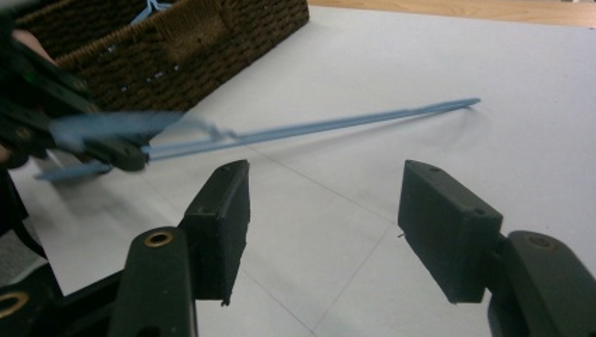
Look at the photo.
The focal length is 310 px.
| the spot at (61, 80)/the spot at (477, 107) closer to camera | the spot at (61, 80) |
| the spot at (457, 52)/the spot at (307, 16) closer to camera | the spot at (457, 52) |
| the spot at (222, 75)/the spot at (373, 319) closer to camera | the spot at (373, 319) |
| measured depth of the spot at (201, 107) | 15.1 inches |
